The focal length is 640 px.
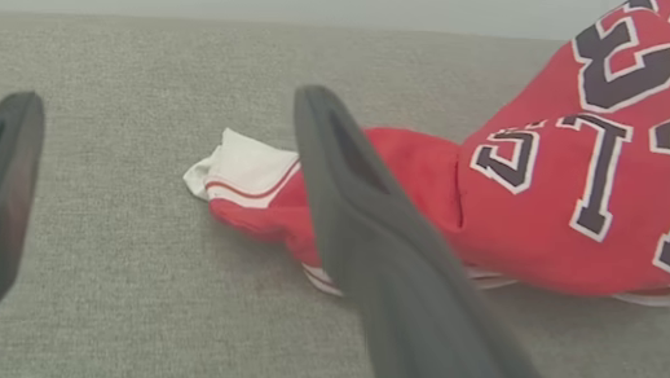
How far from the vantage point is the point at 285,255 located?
282mm

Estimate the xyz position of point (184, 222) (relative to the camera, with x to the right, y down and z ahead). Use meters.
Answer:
(-0.067, 0.015, 0.281)

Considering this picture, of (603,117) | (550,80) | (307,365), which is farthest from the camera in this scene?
(550,80)

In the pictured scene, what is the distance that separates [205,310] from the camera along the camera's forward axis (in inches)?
9.91

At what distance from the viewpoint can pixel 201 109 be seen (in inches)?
13.71

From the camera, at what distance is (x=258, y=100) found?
1.204 feet

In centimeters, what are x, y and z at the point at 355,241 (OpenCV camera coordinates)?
(0.2, 0.6, 8.3)

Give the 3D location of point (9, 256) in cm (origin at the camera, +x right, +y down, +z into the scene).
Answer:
(-4.2, 1.0, 7.9)

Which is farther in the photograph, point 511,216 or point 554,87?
point 554,87

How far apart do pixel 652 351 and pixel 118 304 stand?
21.5cm

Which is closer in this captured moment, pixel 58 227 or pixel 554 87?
pixel 58 227

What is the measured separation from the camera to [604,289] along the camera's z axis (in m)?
0.26

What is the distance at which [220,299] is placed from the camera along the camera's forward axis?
0.844 feet

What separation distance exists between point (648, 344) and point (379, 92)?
187 mm

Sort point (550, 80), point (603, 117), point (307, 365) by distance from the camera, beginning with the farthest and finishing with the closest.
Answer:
point (550, 80) → point (603, 117) → point (307, 365)

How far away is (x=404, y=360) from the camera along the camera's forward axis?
0.07m

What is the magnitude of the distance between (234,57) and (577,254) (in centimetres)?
23.6

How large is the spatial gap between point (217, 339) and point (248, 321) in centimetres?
1.4

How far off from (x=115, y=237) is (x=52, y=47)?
0.578 feet

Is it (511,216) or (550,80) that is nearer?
(511,216)

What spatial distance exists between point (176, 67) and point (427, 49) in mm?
193

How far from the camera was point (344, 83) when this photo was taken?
0.41m

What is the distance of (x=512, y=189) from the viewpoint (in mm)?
261
